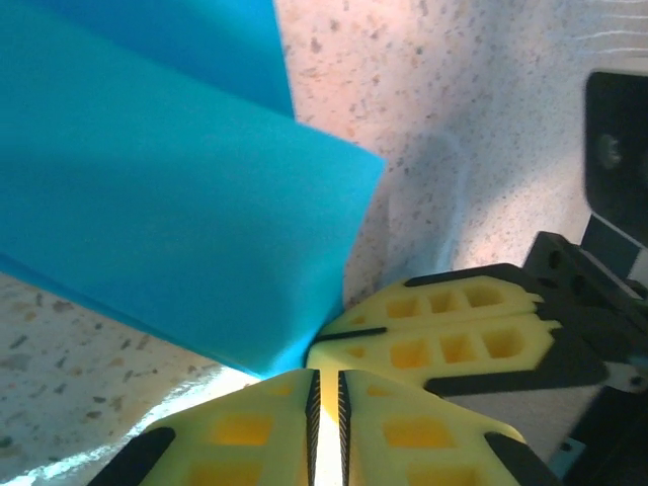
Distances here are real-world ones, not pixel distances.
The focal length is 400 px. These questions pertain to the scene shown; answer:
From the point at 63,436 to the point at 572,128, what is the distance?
0.332 metres

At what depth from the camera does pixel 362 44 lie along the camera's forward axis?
94mm

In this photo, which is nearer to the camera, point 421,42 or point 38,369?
point 38,369

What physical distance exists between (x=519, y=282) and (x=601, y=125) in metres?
0.048

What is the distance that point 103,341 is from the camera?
6.9 cm

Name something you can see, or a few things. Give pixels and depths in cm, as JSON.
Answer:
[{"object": "plane", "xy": [173, 203], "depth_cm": 7.0}]

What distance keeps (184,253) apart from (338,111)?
50 mm

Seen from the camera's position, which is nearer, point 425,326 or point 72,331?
point 72,331

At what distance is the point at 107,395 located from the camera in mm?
73

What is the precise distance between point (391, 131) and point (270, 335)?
6.7 centimetres

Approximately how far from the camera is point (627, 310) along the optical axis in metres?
0.104

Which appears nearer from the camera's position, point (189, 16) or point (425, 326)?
point (189, 16)

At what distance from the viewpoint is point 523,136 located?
206mm

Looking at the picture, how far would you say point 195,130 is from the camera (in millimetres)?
69

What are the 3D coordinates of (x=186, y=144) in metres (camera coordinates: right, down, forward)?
(-0.024, -0.017, 0.068)

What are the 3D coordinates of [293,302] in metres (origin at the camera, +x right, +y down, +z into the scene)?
(-0.008, 0.016, 0.104)

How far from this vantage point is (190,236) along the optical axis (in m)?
0.075

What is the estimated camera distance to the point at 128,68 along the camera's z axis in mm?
58
